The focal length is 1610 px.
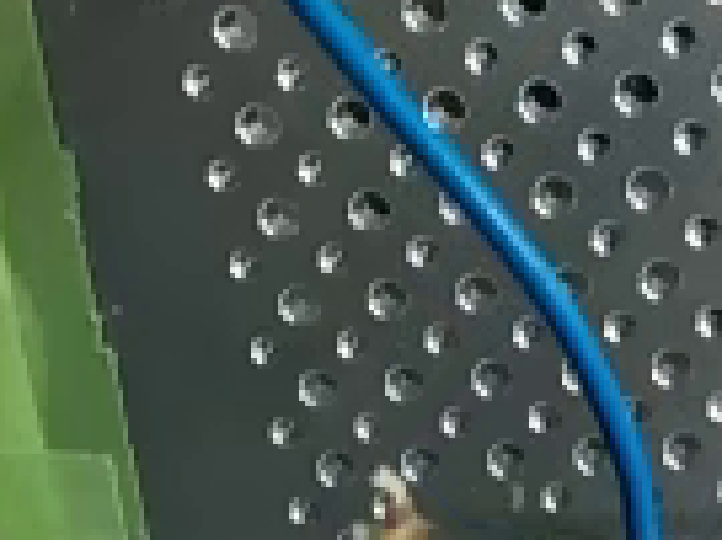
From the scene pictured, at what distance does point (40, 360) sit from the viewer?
384 millimetres

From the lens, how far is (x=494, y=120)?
331 mm

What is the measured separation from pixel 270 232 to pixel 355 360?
0.109 ft

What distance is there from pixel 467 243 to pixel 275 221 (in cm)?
4.3

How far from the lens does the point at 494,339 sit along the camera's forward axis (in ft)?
1.141

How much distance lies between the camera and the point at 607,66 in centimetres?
32.0

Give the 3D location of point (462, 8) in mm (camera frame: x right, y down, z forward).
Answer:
(20, -52, 325)

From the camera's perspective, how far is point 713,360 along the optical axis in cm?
33.5

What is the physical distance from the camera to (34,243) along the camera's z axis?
0.373 meters

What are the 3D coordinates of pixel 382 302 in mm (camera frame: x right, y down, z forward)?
(5, 7, 356)

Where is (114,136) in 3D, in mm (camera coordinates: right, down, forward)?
(-50, -28, 357)

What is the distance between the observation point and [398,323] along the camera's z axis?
1.159ft

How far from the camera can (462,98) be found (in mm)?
332

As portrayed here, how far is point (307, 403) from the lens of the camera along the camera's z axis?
1.206ft
